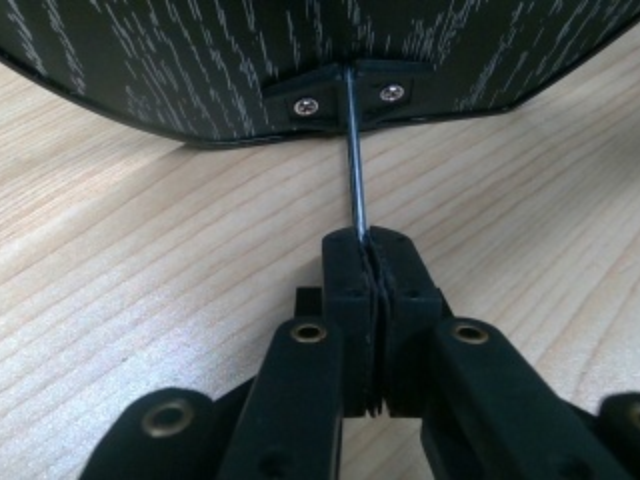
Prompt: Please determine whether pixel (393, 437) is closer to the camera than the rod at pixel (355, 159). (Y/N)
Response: Y

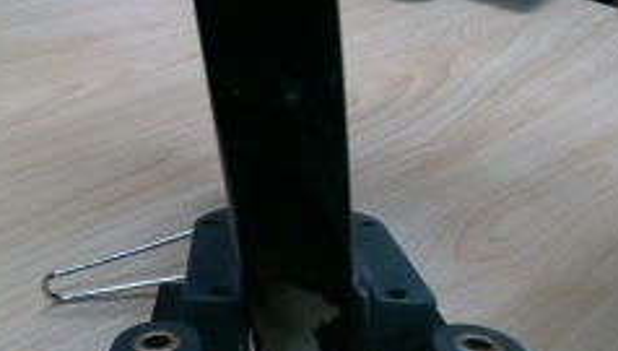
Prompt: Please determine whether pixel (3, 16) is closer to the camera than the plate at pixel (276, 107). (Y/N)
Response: N

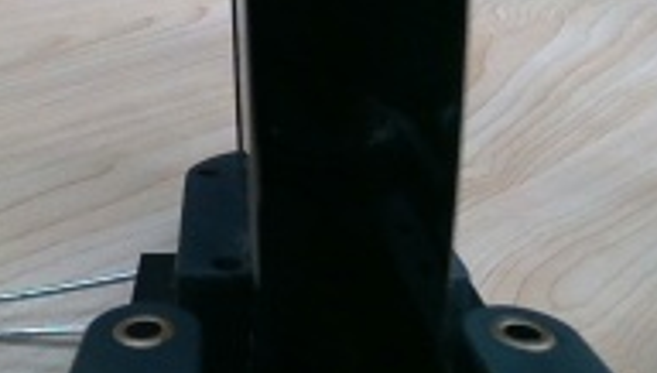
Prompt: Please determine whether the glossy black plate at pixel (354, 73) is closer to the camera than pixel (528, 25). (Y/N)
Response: Y

